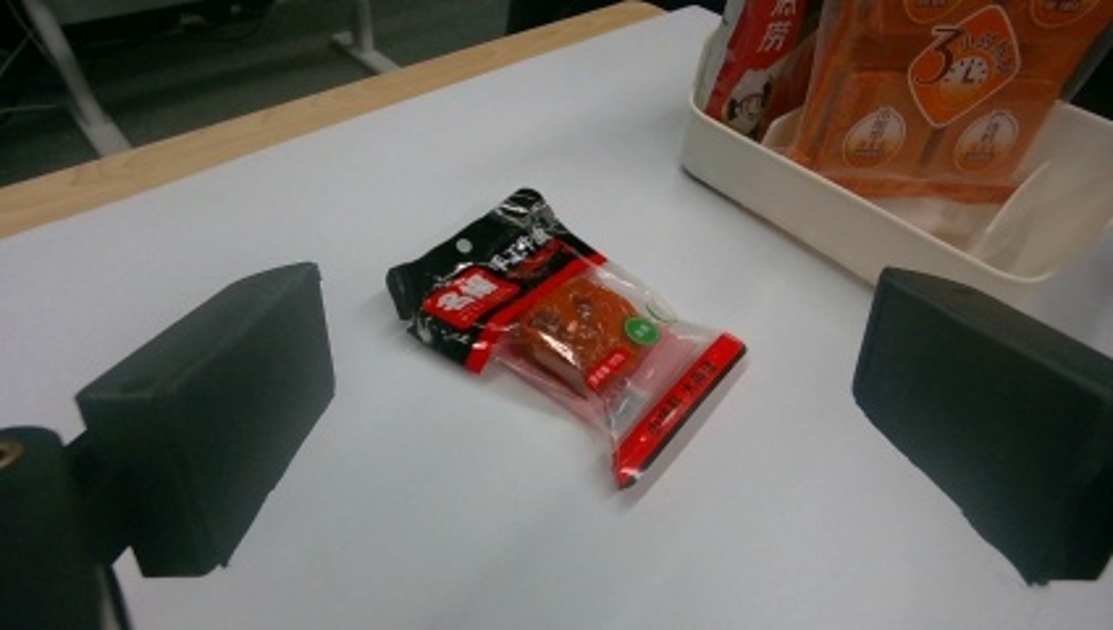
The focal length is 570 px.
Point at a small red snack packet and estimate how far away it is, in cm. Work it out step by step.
Location: (513, 295)
Endpoints: (444, 241), (688, 419)
Size in the image = √((688 - 444)² + (419 - 241)²) = 302 px
Physical size ≈ 15.4 cm
Distance from the camera = focal length × physical size / size in the image = 570 × 15.4 / 302 = 29.1 cm
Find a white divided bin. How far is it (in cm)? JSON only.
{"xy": [1053, 219], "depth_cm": 35.9}
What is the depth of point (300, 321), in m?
0.079
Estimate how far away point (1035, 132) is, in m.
0.336
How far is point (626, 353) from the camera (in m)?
0.259
